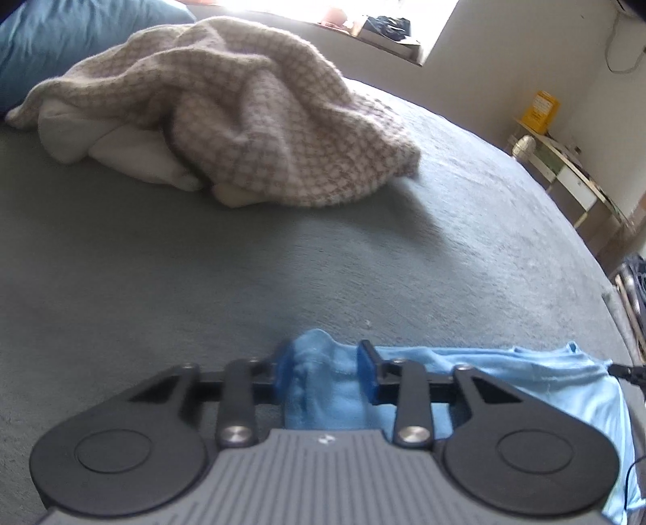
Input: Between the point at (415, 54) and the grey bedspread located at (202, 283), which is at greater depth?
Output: The point at (415, 54).
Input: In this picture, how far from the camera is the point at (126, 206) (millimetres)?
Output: 184 mm.
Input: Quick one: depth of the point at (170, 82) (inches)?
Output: 7.2 in.
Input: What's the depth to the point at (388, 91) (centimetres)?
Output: 135.3 cm.
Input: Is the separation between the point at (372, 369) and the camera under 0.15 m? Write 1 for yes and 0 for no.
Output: 1
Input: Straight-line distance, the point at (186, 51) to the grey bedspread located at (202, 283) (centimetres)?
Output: 19.6 cm.
